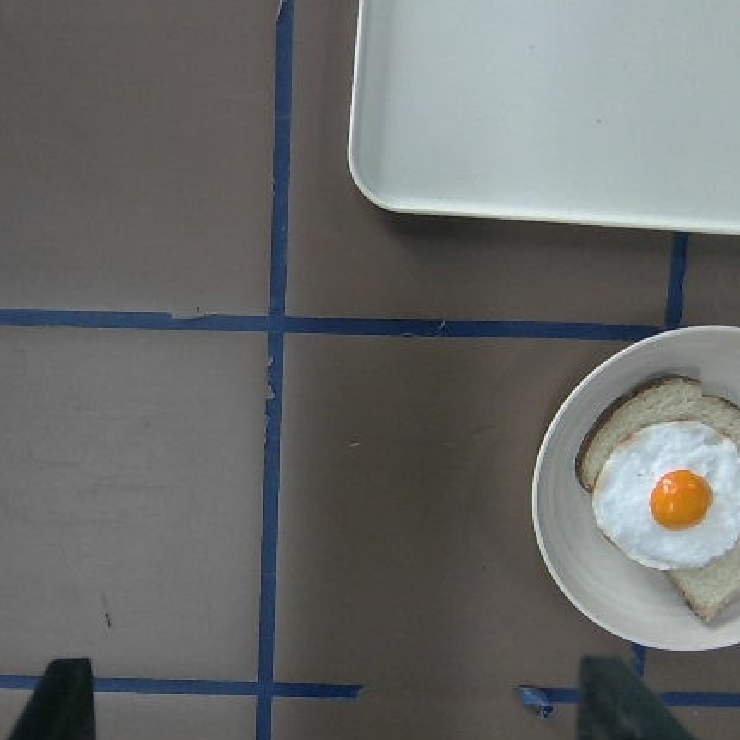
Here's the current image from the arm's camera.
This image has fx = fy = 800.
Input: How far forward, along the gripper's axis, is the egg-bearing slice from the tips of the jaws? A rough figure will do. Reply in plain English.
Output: Along the gripper's pointing direction, the egg-bearing slice lies ahead of the fingertips by 30 cm.
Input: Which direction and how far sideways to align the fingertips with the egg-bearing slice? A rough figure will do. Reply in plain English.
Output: Laterally, the egg-bearing slice lies away from the gripper tips by 22 cm right.
